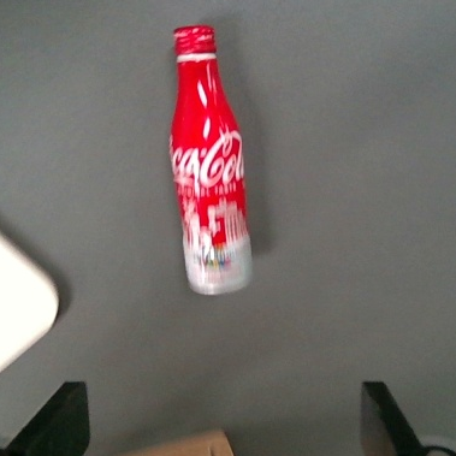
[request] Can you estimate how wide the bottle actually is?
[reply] Around 5.1 centimeters.
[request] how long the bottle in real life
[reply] Around 19.0 centimeters.
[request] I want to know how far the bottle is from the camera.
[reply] Around 31.5 centimeters.
